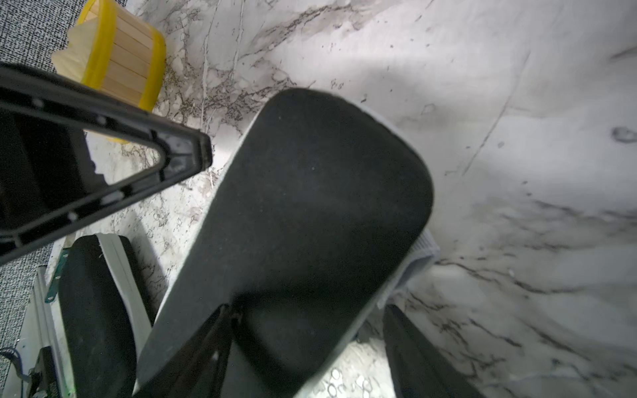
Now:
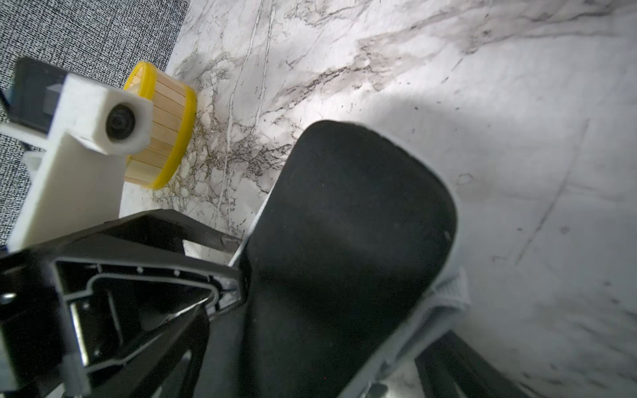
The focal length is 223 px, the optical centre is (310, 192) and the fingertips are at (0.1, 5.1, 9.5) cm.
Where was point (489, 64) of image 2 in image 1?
[457, 2]
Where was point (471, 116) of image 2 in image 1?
[438, 52]
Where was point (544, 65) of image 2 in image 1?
[502, 3]
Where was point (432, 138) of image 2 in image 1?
[403, 74]
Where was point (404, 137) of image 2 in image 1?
[380, 72]
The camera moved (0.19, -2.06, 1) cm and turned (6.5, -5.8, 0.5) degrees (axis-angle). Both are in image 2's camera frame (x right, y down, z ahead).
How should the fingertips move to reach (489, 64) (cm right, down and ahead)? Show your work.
Match in image 1: (457, 2)
Lens distortion: small, but non-square pixels can throw off triangulation
Depth by eye: about 9.7 cm
Right of the camera: about 7.8 cm
Down from the camera: about -5.2 cm
From the fingertips = (right, down, depth) - fingertips = (7.8, -5.2, 9.7) - (0.1, 5.1, 9.5) = (7.7, -10.3, 0.2) cm
Between the fingers? no
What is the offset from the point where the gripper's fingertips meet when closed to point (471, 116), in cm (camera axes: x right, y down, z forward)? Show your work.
Match in image 1: (438, 52)
Lens distortion: small, but non-square pixels can throw off triangulation
Depth by eye: about 9.7 cm
Right of the camera: about 7.0 cm
Down from the camera: about -3.1 cm
From the fingertips = (right, down, depth) - fingertips = (7.0, -3.1, 9.7) - (0.1, 5.1, 9.5) = (6.9, -8.2, 0.2) cm
Between the fingers? no
